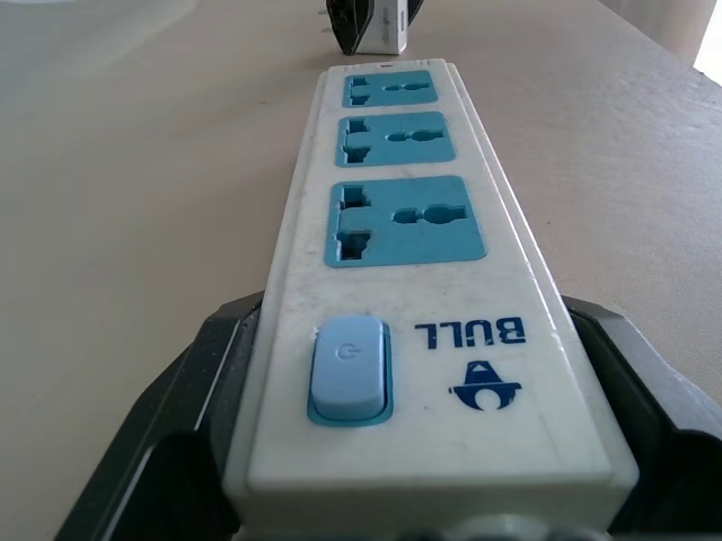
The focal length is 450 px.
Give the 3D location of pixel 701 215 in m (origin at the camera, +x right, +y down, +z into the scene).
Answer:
(0.117, -0.019, 0.151)

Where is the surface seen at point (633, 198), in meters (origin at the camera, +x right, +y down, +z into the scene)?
(0.099, -0.027, 0.161)

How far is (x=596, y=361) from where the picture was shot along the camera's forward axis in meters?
0.071

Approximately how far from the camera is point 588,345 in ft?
0.244

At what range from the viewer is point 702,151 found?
7.09 inches

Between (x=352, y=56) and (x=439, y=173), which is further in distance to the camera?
(x=352, y=56)

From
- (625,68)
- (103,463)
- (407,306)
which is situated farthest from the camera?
(625,68)

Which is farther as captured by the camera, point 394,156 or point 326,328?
point 394,156

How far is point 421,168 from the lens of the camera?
0.383 feet

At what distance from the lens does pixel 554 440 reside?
0.060 meters

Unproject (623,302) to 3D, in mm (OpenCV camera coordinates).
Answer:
(74, 9, 125)

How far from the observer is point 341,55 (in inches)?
12.04

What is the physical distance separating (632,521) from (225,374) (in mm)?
63

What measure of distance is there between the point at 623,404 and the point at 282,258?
68mm

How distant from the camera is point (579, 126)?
20.4 cm

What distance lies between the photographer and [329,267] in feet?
0.293

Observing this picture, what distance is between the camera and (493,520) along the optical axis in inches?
2.38

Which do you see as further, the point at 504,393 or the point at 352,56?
the point at 352,56

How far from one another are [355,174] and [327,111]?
0.047m

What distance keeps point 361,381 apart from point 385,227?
0.139 ft

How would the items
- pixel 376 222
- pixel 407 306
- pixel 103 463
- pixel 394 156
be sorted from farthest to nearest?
1. pixel 394 156
2. pixel 376 222
3. pixel 407 306
4. pixel 103 463

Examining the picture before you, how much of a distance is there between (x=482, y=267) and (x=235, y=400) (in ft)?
0.165
